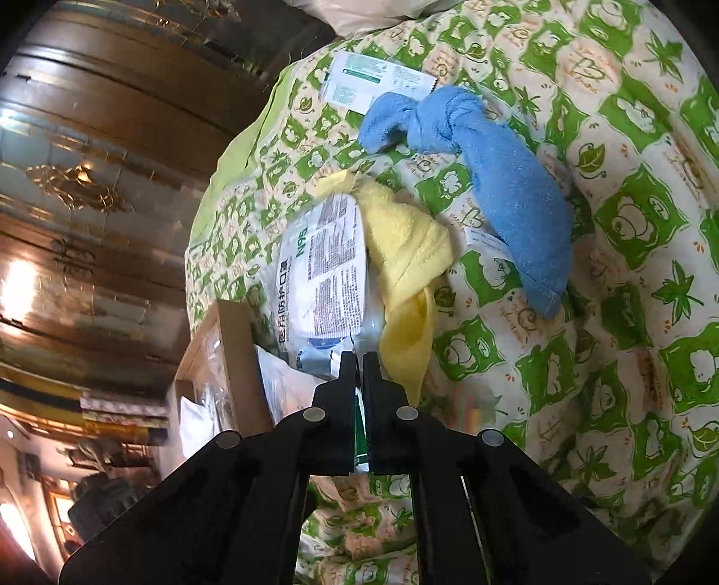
Input: Looking at this photo, what's the depth of the knotted yellow towel at (405, 252)?
[1] 32.8cm
[2] 16.5cm
Output: 2
Input: What's the distance to the point at (206, 303) from the camera position?
[1] 18.7cm
[2] 8.9cm
[3] 39.5cm
[4] 83.2cm
Output: 3
Input: What's the camera's distance to the small white-green packet at (373, 81)?
[1] 21.6cm
[2] 223.0cm
[3] 102.5cm
[4] 47.1cm
Output: 1
Input: Can you estimate how far the point at (365, 330) is from the white mask packet at (324, 279)?
[1] 2.7cm
[2] 4.6cm
Output: 2
Input: I want to know how far the point at (365, 330) is from the camera.
[1] 26.9cm
[2] 17.1cm
[3] 42.2cm
[4] 10.9cm
Output: 2
